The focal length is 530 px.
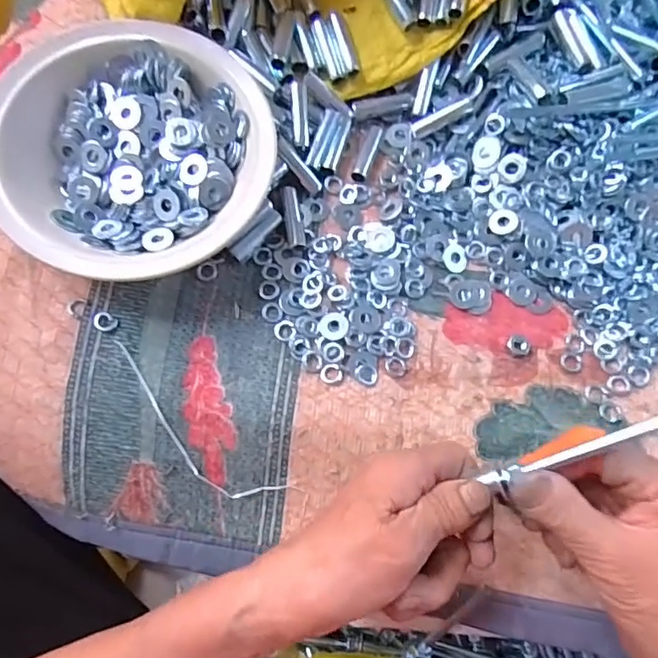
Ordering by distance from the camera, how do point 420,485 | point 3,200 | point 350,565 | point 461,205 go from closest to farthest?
point 350,565, point 420,485, point 3,200, point 461,205

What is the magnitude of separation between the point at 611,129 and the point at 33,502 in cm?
45.1

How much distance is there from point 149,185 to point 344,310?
14.6 centimetres

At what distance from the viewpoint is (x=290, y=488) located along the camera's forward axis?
329mm

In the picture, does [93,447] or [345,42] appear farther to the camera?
[345,42]

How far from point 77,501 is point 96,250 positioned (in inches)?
6.21

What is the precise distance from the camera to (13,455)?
1.055ft

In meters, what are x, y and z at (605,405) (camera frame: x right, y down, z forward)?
(0.173, 0.048, 0.340)

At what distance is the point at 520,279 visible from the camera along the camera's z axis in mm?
367

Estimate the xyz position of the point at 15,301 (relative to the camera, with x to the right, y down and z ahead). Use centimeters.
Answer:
(-19.6, -1.7, 32.7)

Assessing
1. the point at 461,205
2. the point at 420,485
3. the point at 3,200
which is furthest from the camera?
the point at 461,205

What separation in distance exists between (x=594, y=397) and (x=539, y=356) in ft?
0.135

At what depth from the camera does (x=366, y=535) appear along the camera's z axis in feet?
0.741

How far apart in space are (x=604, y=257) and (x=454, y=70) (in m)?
0.163

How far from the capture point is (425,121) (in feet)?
1.277

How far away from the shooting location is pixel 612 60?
0.378 meters

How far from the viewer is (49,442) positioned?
0.316 meters

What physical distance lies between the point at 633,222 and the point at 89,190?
35.2 cm

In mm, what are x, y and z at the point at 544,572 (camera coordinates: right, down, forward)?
(127, 144, 312)

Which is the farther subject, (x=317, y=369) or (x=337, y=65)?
(x=337, y=65)

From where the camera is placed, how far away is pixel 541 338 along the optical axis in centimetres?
35.8

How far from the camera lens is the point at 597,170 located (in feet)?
1.198

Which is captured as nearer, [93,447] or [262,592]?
[262,592]
